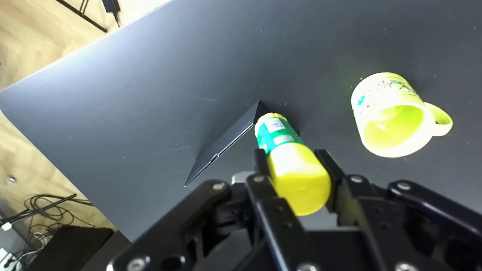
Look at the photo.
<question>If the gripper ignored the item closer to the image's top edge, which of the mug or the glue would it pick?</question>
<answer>The glue.</answer>
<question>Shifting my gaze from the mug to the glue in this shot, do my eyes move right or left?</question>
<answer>Left.</answer>
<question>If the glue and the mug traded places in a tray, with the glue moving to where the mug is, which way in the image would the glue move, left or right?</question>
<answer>Right.</answer>
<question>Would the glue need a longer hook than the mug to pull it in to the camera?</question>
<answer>No.</answer>
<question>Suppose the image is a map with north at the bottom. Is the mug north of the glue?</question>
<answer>No.</answer>
